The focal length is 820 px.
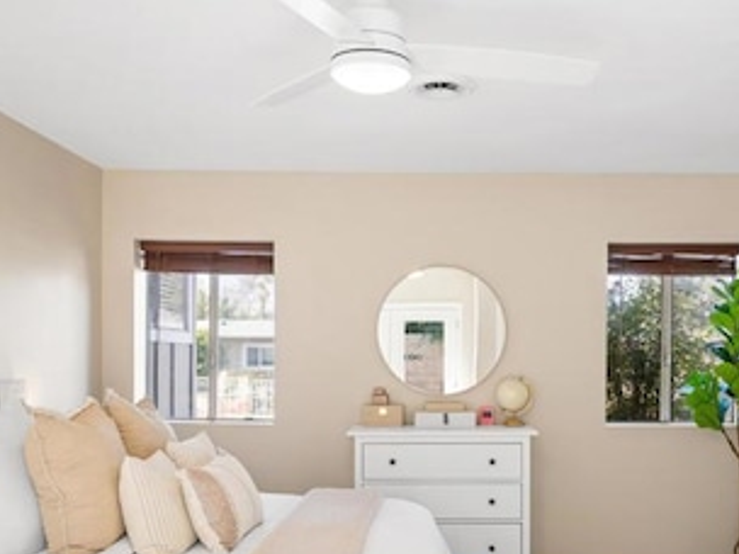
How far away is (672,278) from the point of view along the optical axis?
16.5ft

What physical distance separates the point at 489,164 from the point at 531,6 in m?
2.10

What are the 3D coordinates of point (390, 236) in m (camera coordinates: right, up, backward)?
(0.14, 0.23, -5.05)

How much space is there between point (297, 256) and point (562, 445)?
199 centimetres

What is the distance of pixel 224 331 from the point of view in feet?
17.1

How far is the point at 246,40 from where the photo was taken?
307 cm

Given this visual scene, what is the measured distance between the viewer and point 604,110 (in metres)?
3.77

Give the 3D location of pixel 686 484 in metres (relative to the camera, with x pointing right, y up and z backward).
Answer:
(1.95, -1.27, -4.79)

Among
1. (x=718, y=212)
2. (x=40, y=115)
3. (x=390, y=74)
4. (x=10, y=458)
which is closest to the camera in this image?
(x=390, y=74)

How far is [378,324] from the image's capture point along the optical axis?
5009 mm

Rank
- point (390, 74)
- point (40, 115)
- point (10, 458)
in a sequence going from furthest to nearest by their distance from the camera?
point (40, 115)
point (10, 458)
point (390, 74)

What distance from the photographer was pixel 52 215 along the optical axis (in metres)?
4.51

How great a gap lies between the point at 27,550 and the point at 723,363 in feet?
12.0

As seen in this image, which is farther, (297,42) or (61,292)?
(61,292)

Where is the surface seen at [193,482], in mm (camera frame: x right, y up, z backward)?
(-587, -693, -2735)

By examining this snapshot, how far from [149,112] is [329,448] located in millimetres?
2192

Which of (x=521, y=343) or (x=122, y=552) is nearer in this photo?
(x=122, y=552)

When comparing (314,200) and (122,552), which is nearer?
(122,552)

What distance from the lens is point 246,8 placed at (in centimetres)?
281

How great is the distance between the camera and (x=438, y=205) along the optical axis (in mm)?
5054

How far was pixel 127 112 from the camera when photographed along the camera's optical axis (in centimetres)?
402

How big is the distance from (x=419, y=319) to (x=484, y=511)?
1239mm

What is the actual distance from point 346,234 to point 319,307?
0.47m
